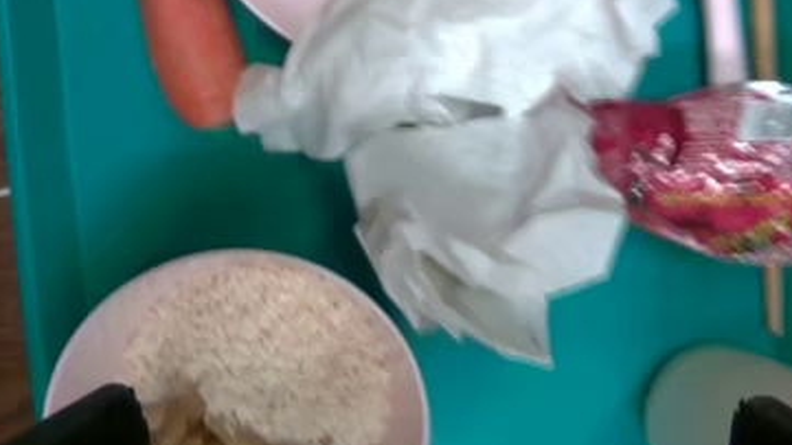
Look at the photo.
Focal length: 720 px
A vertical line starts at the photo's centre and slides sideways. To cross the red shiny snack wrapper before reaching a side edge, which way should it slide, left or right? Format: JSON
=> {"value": "right"}
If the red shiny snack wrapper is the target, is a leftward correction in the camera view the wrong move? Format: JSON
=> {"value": "yes"}
